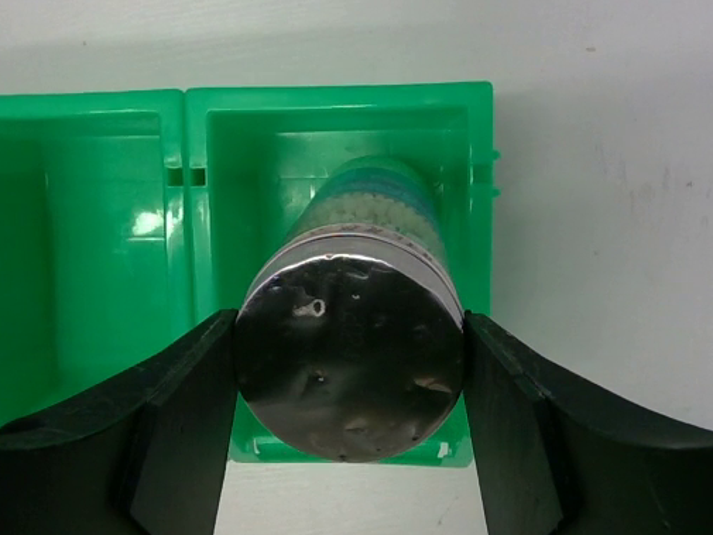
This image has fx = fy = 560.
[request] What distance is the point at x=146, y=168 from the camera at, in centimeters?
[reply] Close to 29.7 cm.
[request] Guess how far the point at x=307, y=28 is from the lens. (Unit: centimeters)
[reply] The point at x=307, y=28 sits about 28.3 cm away.
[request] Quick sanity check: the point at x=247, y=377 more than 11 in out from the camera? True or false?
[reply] False
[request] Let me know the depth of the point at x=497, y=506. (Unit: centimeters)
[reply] Roughly 11.0 cm from the viewpoint.
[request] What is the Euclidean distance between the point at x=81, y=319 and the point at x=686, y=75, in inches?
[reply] It comes to 13.6 in.
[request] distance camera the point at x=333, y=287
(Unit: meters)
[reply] It's roughly 0.125 m from the lens.
